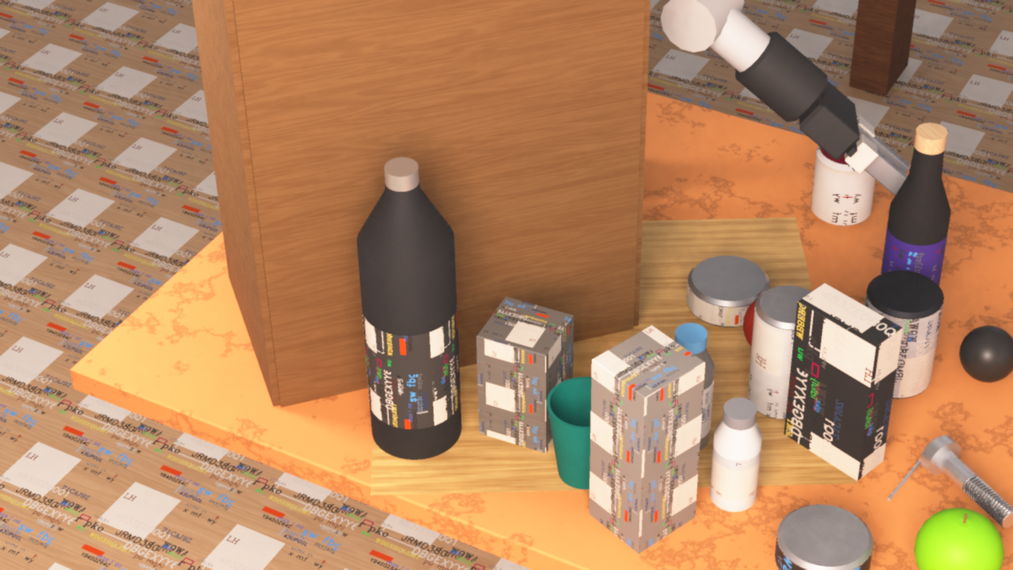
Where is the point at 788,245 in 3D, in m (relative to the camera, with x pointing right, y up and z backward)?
(0.308, 0.043, -2.094)

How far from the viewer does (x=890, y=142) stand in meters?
3.371

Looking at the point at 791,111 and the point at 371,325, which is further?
the point at 791,111

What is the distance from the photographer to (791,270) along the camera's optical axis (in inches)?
81.10

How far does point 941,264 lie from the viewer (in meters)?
1.934

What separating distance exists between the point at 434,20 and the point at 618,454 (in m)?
0.415

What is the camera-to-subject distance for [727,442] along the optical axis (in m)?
1.731

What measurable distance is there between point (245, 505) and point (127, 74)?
119.2cm

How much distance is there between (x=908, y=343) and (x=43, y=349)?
5.153ft

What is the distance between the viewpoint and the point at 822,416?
1801 millimetres

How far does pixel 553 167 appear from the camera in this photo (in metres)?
1.827

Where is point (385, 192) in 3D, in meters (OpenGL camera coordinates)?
(-0.106, 0.081, -1.689)

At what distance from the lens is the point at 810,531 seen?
1707 mm

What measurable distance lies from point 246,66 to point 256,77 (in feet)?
0.052

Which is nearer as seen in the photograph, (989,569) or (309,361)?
(989,569)

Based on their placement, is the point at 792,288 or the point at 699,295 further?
the point at 699,295

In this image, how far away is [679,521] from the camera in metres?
1.755
